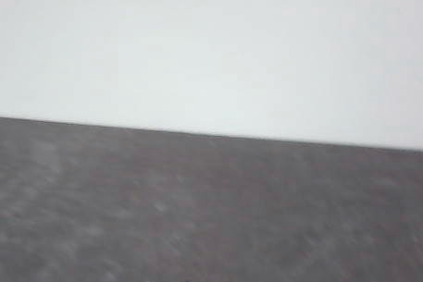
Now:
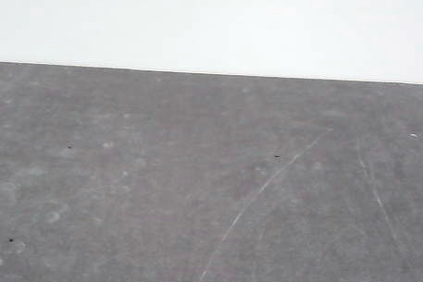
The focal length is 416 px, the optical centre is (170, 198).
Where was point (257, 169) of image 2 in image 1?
[305, 239]
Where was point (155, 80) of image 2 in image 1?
[207, 144]
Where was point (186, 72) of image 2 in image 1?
[238, 136]
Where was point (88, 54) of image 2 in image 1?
[147, 118]
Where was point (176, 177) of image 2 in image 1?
[224, 243]
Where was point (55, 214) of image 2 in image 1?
[110, 274]
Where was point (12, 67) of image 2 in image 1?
[78, 129]
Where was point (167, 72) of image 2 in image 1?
[220, 135]
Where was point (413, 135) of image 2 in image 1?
out of view
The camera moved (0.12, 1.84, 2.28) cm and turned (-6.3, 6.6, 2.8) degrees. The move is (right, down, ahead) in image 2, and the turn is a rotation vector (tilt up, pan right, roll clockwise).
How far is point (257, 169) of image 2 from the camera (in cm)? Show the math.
Same point in image 1: (305, 239)
Lens distortion: small
With the camera's turn undone = (305, 239) rotated by (6.3, -6.6, -2.8) degrees = (254, 187)
Disparity in y = 187 - 169 = 18 px
Pixels from centre = 187 - 198 = -11 px
Depth = (focal length * move down - pixels from centre * move ahead) / disparity = (416 * 1.84 - (-11) * 2.28) / 18 = (765.44 - (-25.08)) / 18 = 790.52 / 18 = 43.9 cm
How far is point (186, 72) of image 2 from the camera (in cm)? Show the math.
Same point in image 1: (238, 136)
Lens distortion: small
With the camera's turn undone = (238, 136) rotated by (6.3, -6.6, -2.8) degrees = (186, 87)
Disparity in y = 87 - 72 = 15 px
Pixels from centre = 87 - 198 = -111 px
Depth = (focal length * move down - pixels from centre * move ahead) / disparity = (416 * 1.84 - (-111) * 2.28) / 15 = (765.44 - (-253.08)) / 15 = 1018.52 / 15 = 67.9 cm
